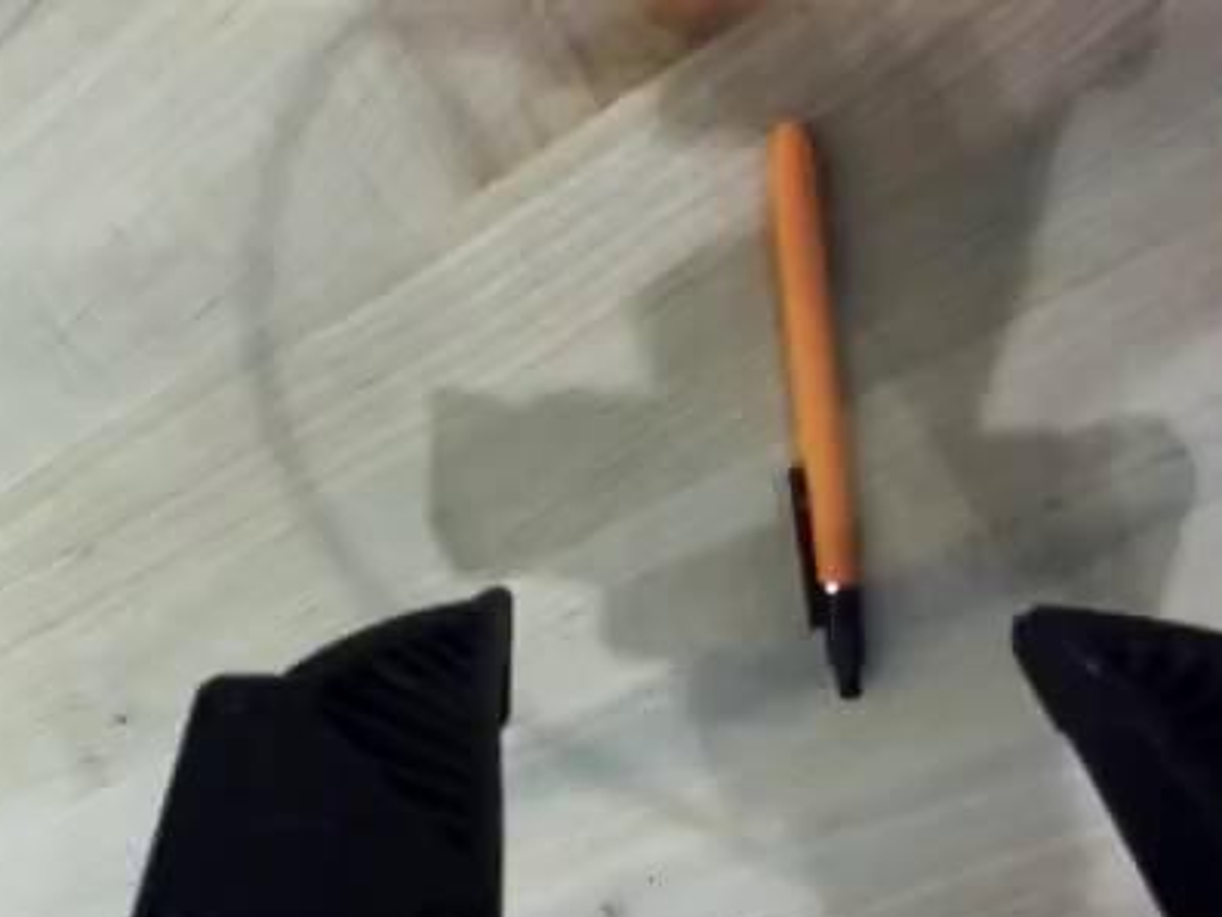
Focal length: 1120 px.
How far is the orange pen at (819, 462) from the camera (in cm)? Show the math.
True size ~ 14.4 cm
Endpoints: (787, 125), (842, 697)
Size in the image = sqrt((842 - 787)**2 + (697 - 125)**2) = 575 px
Depth = focal length * true size / size in the image = 1120 * 14.4 / 575 = 28.0 cm
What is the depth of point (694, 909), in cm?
33.5
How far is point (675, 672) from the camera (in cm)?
31.1
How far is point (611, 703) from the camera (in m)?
0.317
